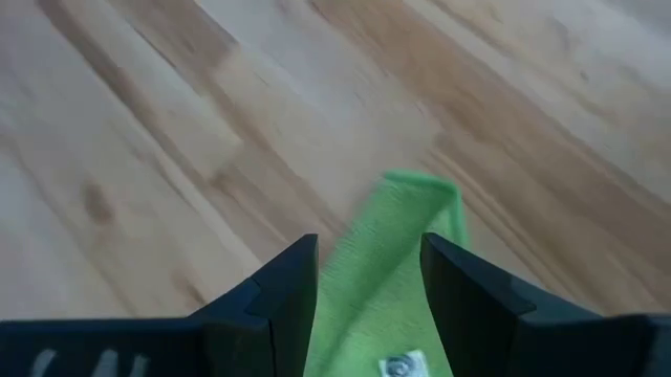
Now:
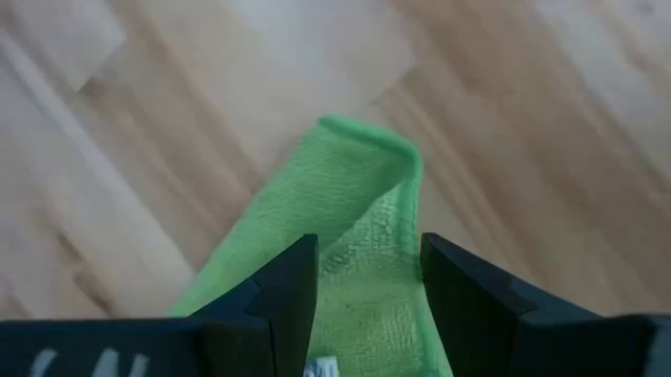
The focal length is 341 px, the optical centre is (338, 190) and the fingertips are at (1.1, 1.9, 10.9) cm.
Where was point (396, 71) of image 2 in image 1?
[429, 137]
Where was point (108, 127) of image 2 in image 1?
[231, 206]
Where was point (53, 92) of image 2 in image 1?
[194, 188]
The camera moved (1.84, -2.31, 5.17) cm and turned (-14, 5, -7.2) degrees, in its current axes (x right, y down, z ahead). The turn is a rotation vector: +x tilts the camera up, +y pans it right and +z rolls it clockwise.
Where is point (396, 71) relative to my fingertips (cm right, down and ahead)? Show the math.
In image 1: (429, 137)
Lens distortion: small
Without the rotation = (429, 137) rotated by (14, -5, 7.2) degrees = (414, 60)
Parallax in x = 414 - 396 = 18 px
Pixels from centre = 414 - 338 = 76 px
Depth = (focal length * move right - pixels from centre * move ahead) / parallax = (341 * 1.84 - 76 * 5.17) / 18 = (627.44 - 392.92) / 18 = 234.52 / 18 = 13.0 cm
Right of the camera = (x - centre x) * depth / focal length = (396 - 338) * 13.0 / 341 = 2.2 cm
Down from the camera = (y - centre y) * depth / focal length = (71 - 190) * 13.0 / 341 = -4.5 cm
Offset = (right, down, depth) - fingertips = (2.2, -4.5, 13.0) - (1.1, 1.9, 10.9) = (1.1, -6.4, 2.1) cm
Would closing now pinch that exact spot? no
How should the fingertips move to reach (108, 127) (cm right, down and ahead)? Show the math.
In image 1: (231, 206)
Lens distortion: small
Without the rotation = (231, 206) rotated by (14, -5, 7.2) degrees = (198, 105)
Parallax in x = 198 - 108 = 90 px
Pixels from centre = 198 - 338 = -140 px
Depth = (focal length * move right - pixels from centre * move ahead) / parallax = (341 * 1.84 - (-140) * 5.17) / 90 = (627.44 - (-723.8)) / 90 = 1351.24 / 90 = 15.0 cm
Right of the camera ~ -10.3 cm
Down from the camera ~ -2.8 cm
Offset = (right, down, depth) - fingertips = (-10.3, -2.8, 15.0) - (1.1, 1.9, 10.9) = (-11.4, -4.7, 4.1) cm
Would closing now pinch that exact spot? no
